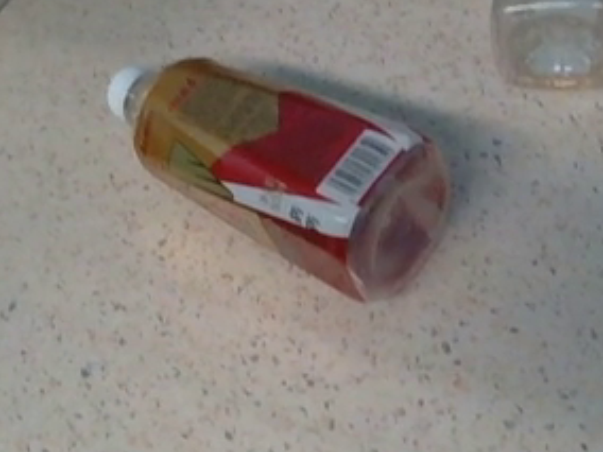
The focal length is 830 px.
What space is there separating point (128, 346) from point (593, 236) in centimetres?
21.4

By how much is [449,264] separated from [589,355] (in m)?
0.069

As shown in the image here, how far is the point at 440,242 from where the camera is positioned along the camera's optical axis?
37.4 cm

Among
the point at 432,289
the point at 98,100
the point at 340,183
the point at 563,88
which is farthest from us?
the point at 98,100

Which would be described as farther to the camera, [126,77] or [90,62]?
[90,62]

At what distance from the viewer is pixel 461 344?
1.134 feet

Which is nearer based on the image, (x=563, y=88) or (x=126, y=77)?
(x=563, y=88)

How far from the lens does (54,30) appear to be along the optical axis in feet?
1.773

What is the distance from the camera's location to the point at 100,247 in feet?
1.409

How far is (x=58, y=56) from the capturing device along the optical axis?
525 millimetres

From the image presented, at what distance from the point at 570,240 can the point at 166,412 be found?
189mm

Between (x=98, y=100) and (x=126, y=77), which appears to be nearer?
(x=126, y=77)

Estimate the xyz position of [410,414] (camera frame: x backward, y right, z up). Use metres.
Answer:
(-0.337, 0.043, -0.075)

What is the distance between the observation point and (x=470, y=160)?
39.2 centimetres

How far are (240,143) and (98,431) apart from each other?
0.143m

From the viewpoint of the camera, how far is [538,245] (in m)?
0.359

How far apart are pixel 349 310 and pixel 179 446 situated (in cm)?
9.3

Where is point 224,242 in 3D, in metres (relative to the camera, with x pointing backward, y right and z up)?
(-0.408, -0.038, -0.008)

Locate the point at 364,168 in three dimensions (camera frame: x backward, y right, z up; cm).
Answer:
(-32.5, 2.4, 2.3)

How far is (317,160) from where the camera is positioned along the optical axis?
33.4 centimetres

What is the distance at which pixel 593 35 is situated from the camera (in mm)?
364

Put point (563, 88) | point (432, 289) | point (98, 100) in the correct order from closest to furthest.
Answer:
point (432, 289) < point (563, 88) < point (98, 100)

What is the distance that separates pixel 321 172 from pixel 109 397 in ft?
0.480
